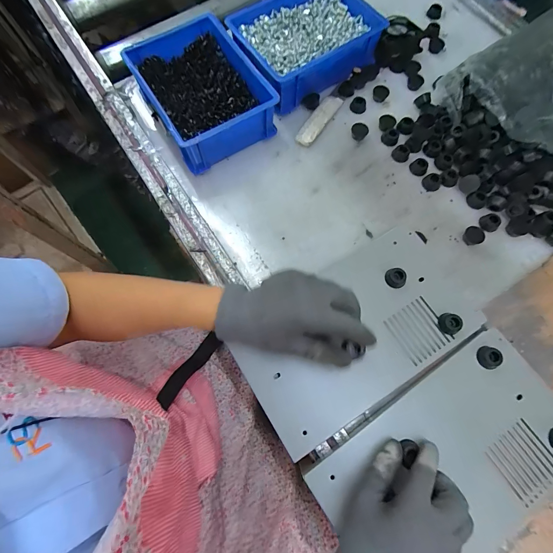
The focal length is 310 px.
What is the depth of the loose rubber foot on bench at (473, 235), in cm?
40.6
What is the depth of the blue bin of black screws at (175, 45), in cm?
45.3
